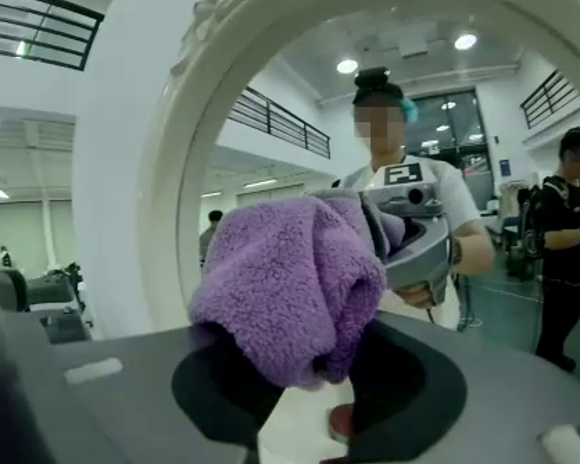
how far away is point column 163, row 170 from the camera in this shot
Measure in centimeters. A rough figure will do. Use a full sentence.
Point column 163, row 170 lies at roughly 21 cm from the camera.
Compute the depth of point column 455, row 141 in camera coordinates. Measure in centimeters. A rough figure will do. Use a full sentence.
The z-distance from the camera to point column 455, row 141 is 430 cm.
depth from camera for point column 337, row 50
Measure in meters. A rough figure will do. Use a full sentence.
The distance between the lens and point column 337, row 50 is 3.59 m.
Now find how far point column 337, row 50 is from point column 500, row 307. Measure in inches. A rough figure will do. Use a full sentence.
The actual distance between point column 500, row 307 and point column 337, row 50 is close to 219 in.
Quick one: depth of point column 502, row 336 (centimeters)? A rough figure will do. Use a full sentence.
Point column 502, row 336 has a depth from the camera of 128 cm.
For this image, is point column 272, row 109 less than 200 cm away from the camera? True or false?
false
